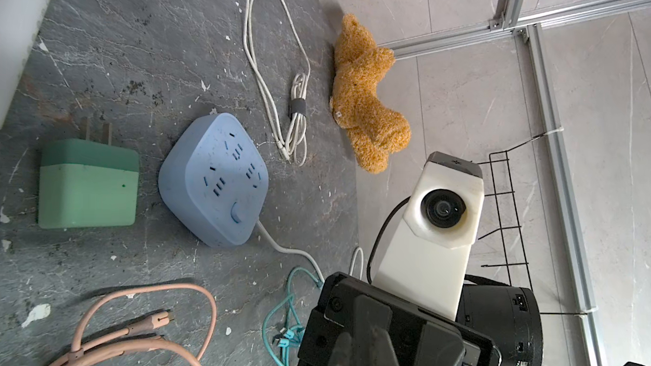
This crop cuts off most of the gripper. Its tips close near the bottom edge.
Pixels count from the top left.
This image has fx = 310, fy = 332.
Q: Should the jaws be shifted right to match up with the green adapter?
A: no
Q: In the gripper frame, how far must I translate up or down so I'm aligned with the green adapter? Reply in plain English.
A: Target offset 0.5 in up.
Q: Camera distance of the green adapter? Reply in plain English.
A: Looks like 6.9 in.
